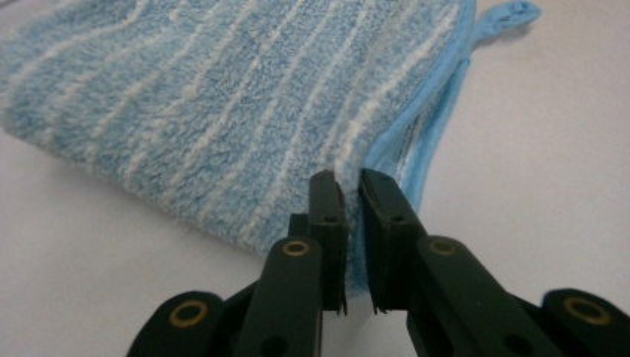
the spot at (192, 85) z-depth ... 4 in
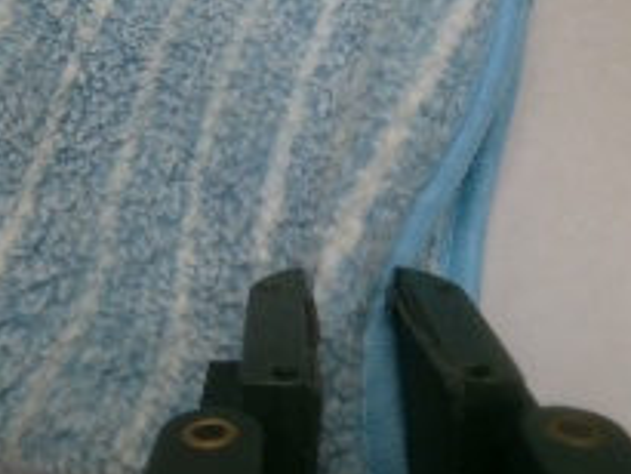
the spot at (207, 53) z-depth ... 5 in
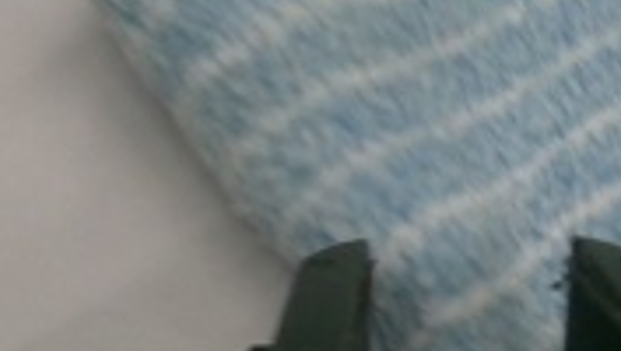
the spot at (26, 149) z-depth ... 6 in
